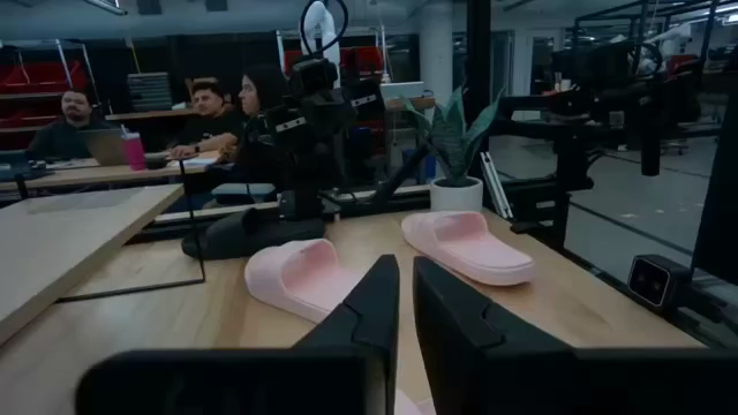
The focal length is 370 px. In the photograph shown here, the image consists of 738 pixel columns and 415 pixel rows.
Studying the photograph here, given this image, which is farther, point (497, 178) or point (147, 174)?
point (147, 174)

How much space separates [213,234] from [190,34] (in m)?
4.050

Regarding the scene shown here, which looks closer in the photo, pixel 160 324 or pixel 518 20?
pixel 160 324

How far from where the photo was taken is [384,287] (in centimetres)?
8.3

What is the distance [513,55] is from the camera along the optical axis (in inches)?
166.32

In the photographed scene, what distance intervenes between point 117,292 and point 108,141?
2.222 metres

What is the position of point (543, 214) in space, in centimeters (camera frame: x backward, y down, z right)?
(-85.3, 0.8, 39.5)

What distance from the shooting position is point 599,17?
12.886 ft

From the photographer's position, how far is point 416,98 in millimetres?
2687

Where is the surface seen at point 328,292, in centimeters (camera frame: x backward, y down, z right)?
(-46.1, 10.0, -5.4)

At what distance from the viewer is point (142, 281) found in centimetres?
54.4

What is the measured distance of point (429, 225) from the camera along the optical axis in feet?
1.907

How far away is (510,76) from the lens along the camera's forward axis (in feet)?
14.083

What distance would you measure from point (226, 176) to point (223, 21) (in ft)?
8.830

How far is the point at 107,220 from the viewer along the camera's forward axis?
0.366 m

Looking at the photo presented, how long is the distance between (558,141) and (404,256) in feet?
1.652

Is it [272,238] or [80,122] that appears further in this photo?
[80,122]

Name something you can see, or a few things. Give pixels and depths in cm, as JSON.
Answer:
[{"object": "black slide", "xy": [249, 234], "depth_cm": 65.2}]
